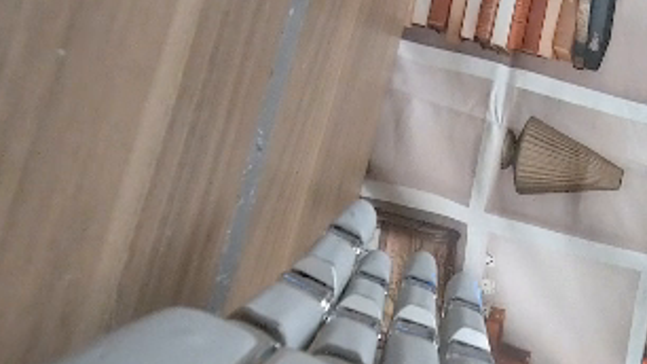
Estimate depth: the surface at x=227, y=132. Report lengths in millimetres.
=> Approx. 224 millimetres.
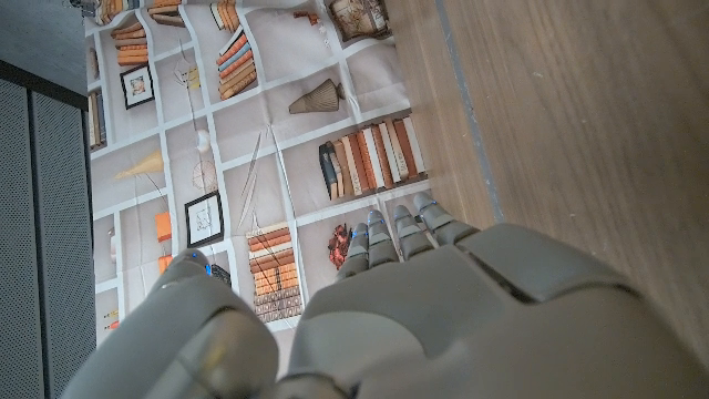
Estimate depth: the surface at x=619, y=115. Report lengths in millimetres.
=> Approx. 113 millimetres.
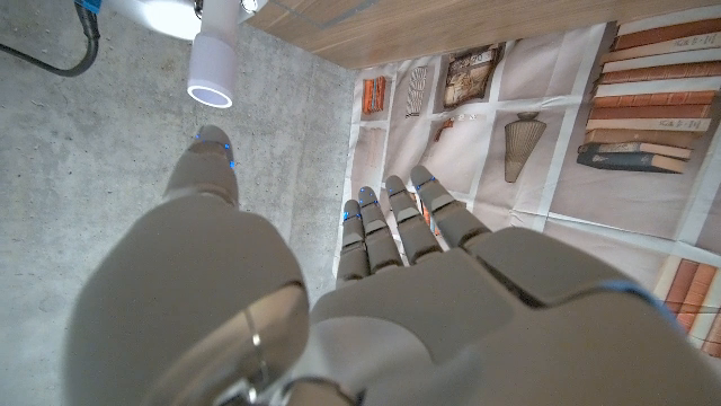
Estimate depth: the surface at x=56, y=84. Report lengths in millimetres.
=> Approx. 579 millimetres.
